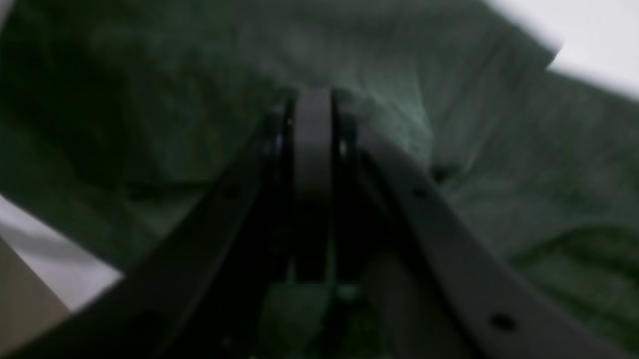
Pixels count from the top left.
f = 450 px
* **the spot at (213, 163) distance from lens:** 0.228 meters
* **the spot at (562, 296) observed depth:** 0.196 meters
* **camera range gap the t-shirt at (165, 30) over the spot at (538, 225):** 0.040 meters
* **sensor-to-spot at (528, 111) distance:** 0.201 meters
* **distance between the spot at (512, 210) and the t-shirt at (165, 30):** 0.196 meters
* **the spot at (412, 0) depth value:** 0.212 meters
